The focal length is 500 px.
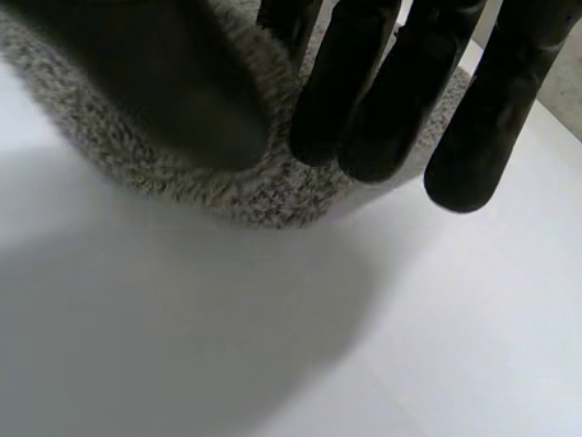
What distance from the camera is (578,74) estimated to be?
1.810ft

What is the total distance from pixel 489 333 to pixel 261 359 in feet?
0.321

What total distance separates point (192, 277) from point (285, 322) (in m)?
0.028

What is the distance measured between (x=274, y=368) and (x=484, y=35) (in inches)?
23.43

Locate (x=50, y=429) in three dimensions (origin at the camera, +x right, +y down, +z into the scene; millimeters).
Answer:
(-46, 41, 98)

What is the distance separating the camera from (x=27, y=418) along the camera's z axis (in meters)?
0.098

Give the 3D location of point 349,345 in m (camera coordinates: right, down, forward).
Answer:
(0.017, 0.036, 0.142)

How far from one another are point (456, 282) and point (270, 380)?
0.096m

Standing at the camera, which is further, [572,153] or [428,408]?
[572,153]

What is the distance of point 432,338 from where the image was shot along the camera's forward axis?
0.163 meters

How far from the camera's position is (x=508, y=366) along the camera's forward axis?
17.6 centimetres

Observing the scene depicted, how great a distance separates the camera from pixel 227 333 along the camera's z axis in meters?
0.125

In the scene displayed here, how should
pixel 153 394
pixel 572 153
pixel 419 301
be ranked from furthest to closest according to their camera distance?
pixel 572 153
pixel 419 301
pixel 153 394

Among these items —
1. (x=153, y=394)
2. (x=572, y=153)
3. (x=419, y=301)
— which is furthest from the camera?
(x=572, y=153)

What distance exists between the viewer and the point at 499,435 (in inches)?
6.02

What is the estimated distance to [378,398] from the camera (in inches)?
5.35

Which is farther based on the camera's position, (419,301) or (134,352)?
(419,301)

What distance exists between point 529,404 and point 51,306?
0.502 ft

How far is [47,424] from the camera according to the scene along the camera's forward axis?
0.324 feet

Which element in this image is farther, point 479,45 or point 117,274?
point 479,45

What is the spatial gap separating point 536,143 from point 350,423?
396 millimetres

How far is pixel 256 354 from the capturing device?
12.4cm

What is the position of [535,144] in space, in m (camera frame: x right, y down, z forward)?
(0.217, -0.066, 0.435)
